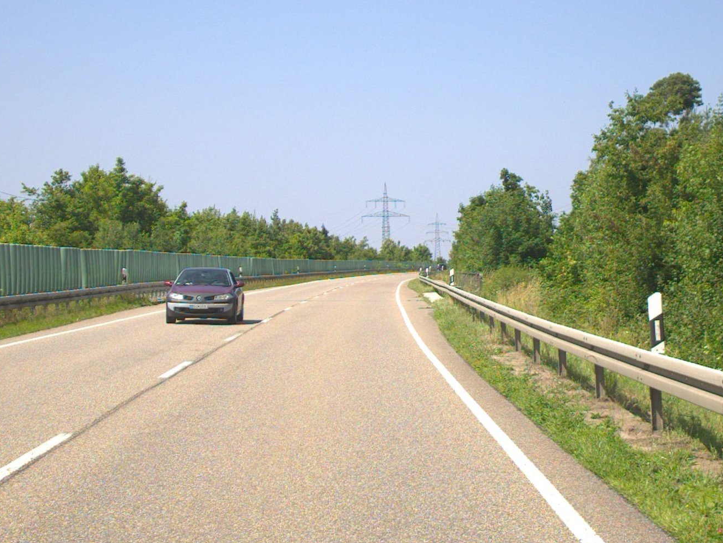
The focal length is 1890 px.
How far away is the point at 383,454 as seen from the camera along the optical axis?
14.8 metres

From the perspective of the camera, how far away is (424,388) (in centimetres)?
2230

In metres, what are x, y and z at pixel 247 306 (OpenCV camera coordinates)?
(-2.88, 0.88, 47.72)

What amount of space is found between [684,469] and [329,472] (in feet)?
8.46

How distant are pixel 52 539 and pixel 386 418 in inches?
322

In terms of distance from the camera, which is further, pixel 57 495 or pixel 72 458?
pixel 72 458

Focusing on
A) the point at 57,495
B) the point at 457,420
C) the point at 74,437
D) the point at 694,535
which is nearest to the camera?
the point at 694,535

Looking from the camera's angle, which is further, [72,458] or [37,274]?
[37,274]

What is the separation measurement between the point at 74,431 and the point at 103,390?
4868 mm

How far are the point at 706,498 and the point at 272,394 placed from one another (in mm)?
9096

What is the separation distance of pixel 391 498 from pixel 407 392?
9736mm

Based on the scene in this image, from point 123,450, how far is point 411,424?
343 cm

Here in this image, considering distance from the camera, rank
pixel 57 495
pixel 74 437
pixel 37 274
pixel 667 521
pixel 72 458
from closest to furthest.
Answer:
1. pixel 667 521
2. pixel 57 495
3. pixel 72 458
4. pixel 74 437
5. pixel 37 274

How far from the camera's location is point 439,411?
62.7ft

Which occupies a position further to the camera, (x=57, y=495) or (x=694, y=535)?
(x=57, y=495)

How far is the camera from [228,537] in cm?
1029

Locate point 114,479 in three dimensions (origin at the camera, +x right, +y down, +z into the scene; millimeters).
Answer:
(-1699, 1423, 12992)

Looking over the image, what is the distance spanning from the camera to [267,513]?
1128cm

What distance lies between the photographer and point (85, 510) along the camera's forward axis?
37.6ft

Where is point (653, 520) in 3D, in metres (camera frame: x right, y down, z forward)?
(1.74, 1.47, 11.23)

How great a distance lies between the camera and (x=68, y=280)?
50945mm

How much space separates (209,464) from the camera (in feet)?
46.0

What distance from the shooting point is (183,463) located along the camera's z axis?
46.0ft
